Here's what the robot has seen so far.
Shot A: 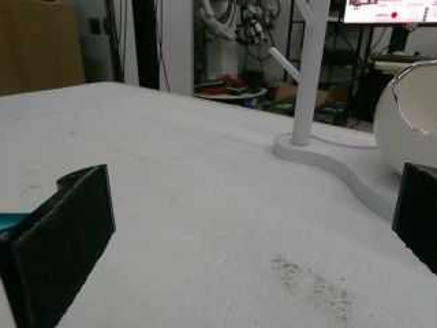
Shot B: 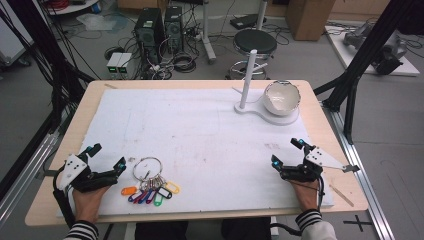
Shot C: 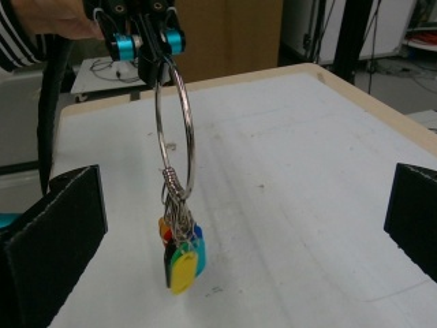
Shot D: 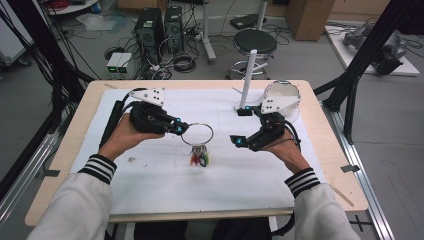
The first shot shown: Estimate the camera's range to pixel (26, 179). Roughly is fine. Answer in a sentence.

The depth is 11 inches.

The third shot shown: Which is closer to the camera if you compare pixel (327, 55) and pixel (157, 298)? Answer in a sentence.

I'd say pixel (157, 298).

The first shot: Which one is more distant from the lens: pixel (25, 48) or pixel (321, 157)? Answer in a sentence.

Pixel (25, 48) is further away.

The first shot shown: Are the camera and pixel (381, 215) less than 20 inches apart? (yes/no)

Yes.

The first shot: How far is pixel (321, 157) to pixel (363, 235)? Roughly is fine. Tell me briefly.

Roughly 4 inches.

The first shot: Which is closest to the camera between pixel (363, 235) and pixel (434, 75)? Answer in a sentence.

It looks like pixel (363, 235) is nearer.

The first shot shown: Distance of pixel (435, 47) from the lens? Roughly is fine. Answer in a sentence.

I'd estimate 97 inches.

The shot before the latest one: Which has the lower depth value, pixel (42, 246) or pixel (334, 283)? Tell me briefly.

Closer: pixel (42, 246)

